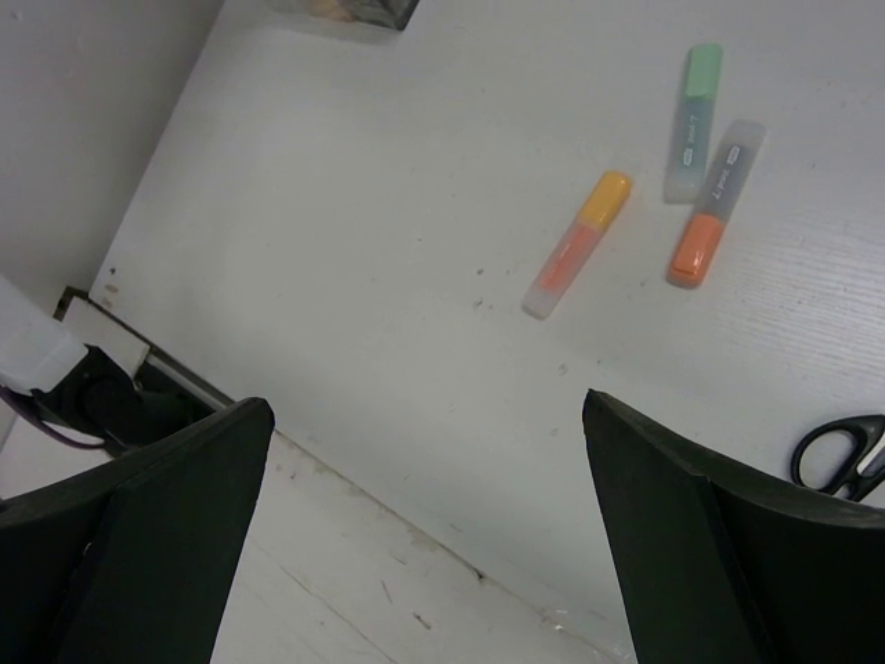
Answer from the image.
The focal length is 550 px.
Query: Give me the fingertip distance to the green marker @ <686, 165>.
[A] 32.4 centimeters
[B] 22.2 centimeters
[C] 47.1 centimeters
[D] 15.3 centimeters
Result: [A]
Query: For alignment with the scissors @ <859, 476>, is a left correction of the hand required?
[A] No
[B] Yes
Result: [A]
Query: Work out how far left or right the yellow-orange marker @ <610, 194> is from the claw.
[A] left: 12.7 centimeters
[B] right: 12.7 centimeters
Result: [B]
Query: how much further does the gripper need to advance to be level with the yellow-orange marker @ <610, 194>
[A] 14.7 centimeters
[B] 43.5 centimeters
[C] 25.3 centimeters
Result: [C]
Query: How far the fingers are from the orange-capped marker @ <741, 141>?
[A] 59.9 centimeters
[B] 19.9 centimeters
[C] 34.5 centimeters
Result: [C]
